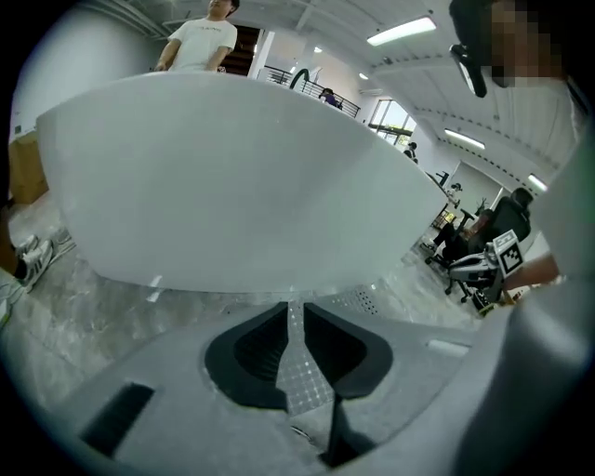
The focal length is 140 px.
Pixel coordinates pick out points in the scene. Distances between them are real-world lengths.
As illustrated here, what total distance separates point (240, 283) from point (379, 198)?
0.49 metres

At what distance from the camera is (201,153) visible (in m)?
0.19

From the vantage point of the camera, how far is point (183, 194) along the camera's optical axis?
21.6 cm

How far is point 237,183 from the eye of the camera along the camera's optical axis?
0.24 metres

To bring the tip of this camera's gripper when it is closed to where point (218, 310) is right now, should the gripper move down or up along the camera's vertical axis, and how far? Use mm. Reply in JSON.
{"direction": "down", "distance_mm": 196}

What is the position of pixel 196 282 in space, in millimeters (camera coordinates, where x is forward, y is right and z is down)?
(379, -321, 152)

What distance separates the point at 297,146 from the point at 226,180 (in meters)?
0.14

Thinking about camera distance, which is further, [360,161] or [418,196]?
[418,196]

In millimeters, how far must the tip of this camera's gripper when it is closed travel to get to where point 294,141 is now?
238

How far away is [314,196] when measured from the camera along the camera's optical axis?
0.971 feet

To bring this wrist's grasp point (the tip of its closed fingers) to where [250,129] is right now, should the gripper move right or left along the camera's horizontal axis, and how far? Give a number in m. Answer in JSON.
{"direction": "left", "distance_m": 0.082}

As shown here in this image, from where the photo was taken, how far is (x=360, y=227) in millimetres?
395

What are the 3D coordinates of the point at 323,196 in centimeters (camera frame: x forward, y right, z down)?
(30.0, 5.7, -8.4)

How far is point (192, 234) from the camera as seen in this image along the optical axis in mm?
277

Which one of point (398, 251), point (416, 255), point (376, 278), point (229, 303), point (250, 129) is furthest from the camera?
point (416, 255)

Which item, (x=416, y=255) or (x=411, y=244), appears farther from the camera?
(x=416, y=255)

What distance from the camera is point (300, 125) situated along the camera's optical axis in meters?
0.20

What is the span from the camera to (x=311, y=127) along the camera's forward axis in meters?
0.21

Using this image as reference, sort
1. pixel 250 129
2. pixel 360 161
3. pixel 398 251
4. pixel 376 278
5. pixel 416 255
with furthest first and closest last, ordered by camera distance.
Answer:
pixel 416 255, pixel 376 278, pixel 398 251, pixel 360 161, pixel 250 129

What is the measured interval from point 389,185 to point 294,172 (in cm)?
26.0

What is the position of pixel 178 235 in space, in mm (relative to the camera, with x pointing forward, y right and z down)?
(266, -271, 2)

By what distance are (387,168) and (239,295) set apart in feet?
1.96

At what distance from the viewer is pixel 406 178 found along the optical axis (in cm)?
31.9

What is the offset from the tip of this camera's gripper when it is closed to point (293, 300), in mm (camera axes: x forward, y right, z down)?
(403, -23, 204)

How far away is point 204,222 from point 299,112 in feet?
0.92

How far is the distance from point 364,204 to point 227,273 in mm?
438
